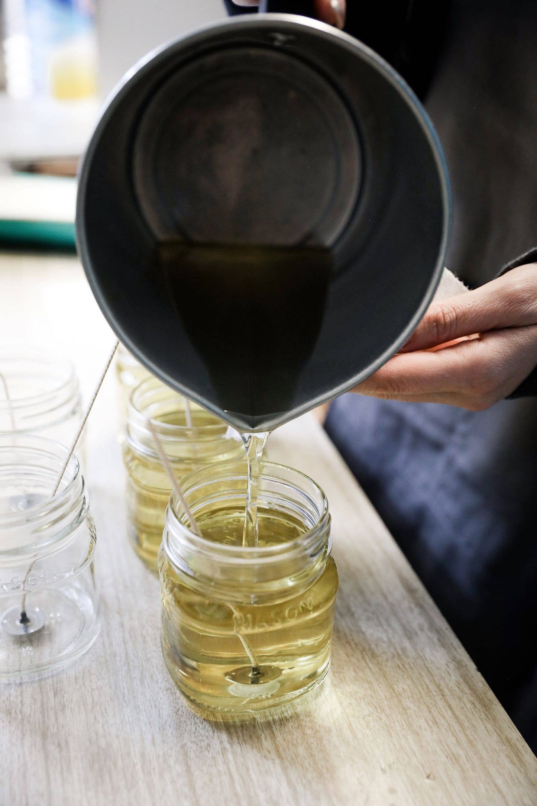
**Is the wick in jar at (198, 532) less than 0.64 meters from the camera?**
yes

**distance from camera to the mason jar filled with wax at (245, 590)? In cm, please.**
about 42.3 centimeters

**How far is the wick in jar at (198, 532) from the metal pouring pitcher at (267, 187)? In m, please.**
about 0.139 meters

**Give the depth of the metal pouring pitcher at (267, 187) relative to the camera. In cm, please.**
about 41.1 centimeters

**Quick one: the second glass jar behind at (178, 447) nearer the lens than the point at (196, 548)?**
no

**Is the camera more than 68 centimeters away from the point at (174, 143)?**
no

